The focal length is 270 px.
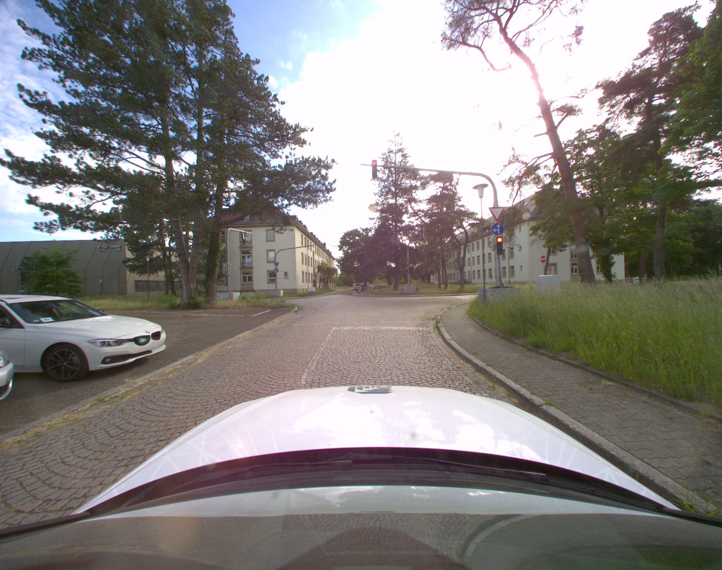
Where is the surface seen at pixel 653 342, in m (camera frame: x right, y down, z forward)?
(4.07, 0.83, 3.82)

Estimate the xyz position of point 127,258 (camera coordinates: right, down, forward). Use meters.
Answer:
(-34.56, -3.49, 39.15)

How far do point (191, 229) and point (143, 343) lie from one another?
19.4 metres

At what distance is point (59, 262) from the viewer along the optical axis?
1309 inches

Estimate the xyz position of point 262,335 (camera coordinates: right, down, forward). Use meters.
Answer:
(-3.31, 1.65, 8.68)

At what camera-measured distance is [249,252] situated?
164 ft

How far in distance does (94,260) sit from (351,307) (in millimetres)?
52559

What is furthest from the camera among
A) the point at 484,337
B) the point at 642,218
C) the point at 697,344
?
the point at 642,218

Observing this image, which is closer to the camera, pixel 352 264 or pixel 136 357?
pixel 136 357

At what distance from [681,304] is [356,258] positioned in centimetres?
4895

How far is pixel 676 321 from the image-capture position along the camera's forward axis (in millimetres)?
3666

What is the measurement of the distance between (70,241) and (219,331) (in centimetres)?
5769

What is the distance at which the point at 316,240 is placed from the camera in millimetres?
62605

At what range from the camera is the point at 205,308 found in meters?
17.4

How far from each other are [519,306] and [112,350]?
29.3 feet

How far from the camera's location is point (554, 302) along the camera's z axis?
19.6 ft

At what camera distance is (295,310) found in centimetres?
1662

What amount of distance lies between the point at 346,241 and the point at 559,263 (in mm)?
38921

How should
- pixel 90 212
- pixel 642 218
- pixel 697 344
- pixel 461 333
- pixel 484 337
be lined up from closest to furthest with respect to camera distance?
1. pixel 697 344
2. pixel 484 337
3. pixel 461 333
4. pixel 90 212
5. pixel 642 218

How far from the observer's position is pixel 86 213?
12341 millimetres

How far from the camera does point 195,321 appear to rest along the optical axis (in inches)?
463

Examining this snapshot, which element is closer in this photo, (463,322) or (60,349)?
(60,349)

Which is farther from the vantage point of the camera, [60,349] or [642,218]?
[642,218]
